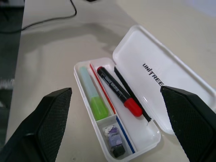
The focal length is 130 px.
Camera distance of the red marker at column 116, row 91? Use m. Reply in plain English. -> It's about 0.245 m away.
I need the actual distance from the green-capped marker at column 93, row 100 to the red marker at column 116, row 91, not the on-screen one. Use m. Reply in plain English. -> Close to 0.046 m.
Depth reading at the green-capped marker at column 93, row 100? Use m. Reply in plain English. -> Looks like 0.236 m.
For this image, determine the depth of pixel column 124, row 141. Use m. Reply in plain English. -> Pixel column 124, row 141 sits about 0.200 m away.
Which is the more faraway one, pixel column 122, row 144 or pixel column 29, row 101? Reply in plain English. -> Pixel column 29, row 101.
